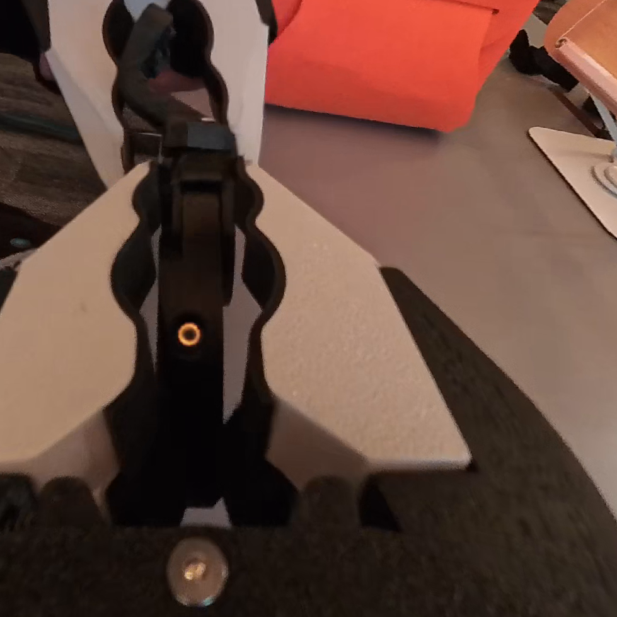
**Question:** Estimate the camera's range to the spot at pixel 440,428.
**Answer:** About 7.5 centimeters.

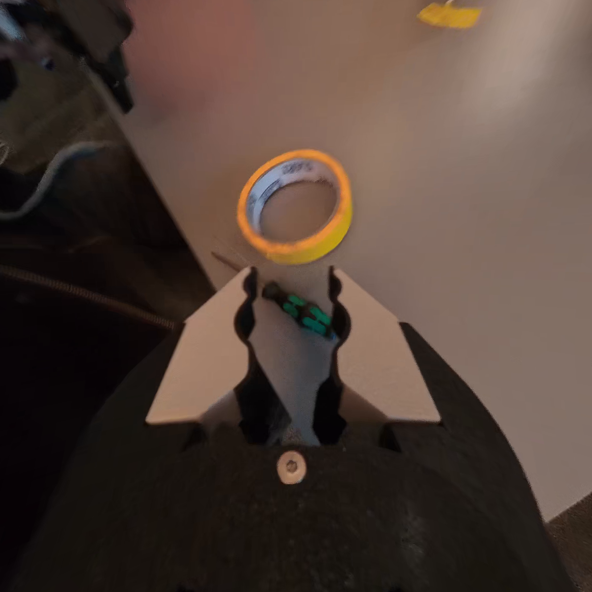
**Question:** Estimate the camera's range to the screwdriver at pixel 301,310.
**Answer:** About 19.6 centimeters.

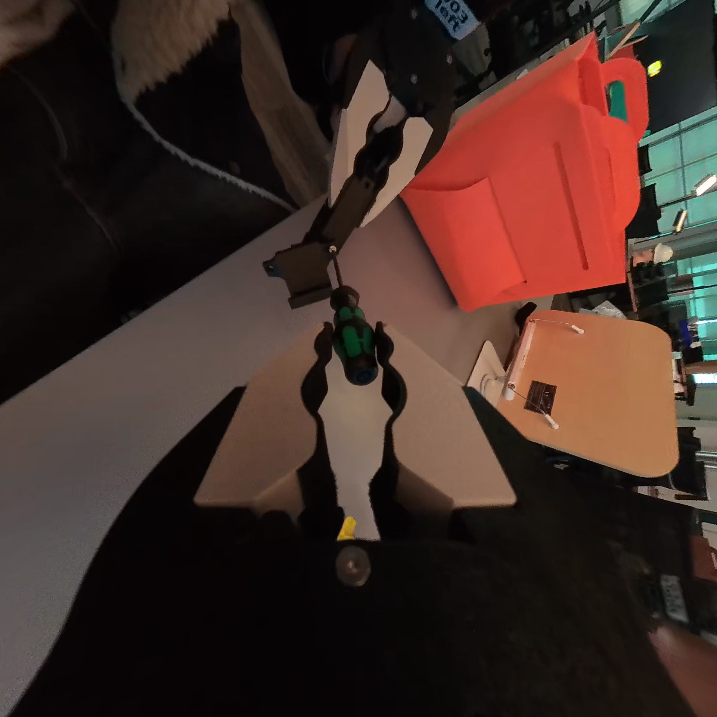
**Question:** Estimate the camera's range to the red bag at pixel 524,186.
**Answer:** About 43.1 centimeters.

